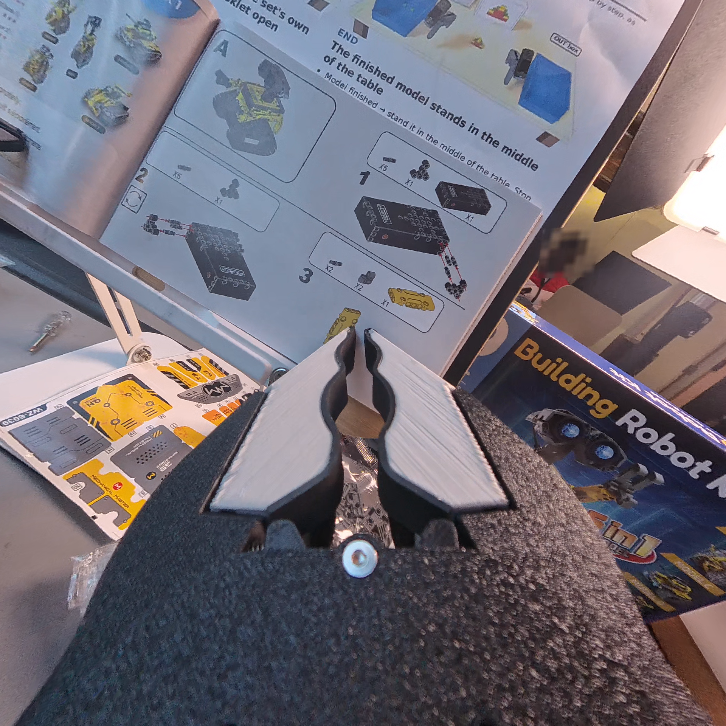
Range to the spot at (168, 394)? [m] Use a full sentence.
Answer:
Measured from the camera, the spot at (168, 394) is 0.287 m away.
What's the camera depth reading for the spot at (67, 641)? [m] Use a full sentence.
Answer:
The z-distance from the camera to the spot at (67, 641) is 0.160 m.
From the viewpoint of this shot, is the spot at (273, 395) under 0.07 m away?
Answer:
no
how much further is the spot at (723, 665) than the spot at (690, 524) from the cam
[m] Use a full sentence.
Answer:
How much farther the spot at (723, 665) is than the spot at (690, 524) from the camera: 0.037 m.
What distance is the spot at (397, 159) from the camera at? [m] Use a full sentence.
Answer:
Measured from the camera, the spot at (397, 159) is 0.152 m away.
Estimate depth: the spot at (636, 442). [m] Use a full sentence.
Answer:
Measured from the camera, the spot at (636, 442) is 0.250 m away.
